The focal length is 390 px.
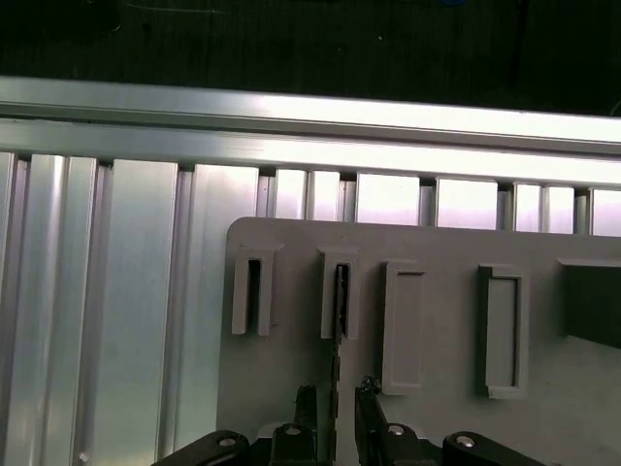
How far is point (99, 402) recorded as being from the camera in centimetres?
18.2

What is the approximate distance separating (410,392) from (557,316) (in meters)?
0.082

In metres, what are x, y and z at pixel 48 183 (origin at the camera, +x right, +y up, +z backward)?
(-0.126, 0.026, -0.184)

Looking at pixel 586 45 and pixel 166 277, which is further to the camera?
pixel 586 45

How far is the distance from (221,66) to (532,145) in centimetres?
96.1

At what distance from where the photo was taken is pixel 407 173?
190 mm

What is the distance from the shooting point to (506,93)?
3.371 feet

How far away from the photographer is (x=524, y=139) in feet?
0.632

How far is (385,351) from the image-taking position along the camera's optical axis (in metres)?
0.169

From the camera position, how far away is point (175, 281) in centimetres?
18.4

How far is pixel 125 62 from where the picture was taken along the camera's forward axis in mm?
993

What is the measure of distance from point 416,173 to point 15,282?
0.202 m

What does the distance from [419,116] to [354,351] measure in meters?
0.119

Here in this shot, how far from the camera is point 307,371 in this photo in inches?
7.04

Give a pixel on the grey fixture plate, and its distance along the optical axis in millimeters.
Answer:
(437, 252), 182 millimeters

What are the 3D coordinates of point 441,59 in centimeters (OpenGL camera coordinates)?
(35.6, 47.9, -102.4)

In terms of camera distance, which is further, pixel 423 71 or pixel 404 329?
pixel 423 71
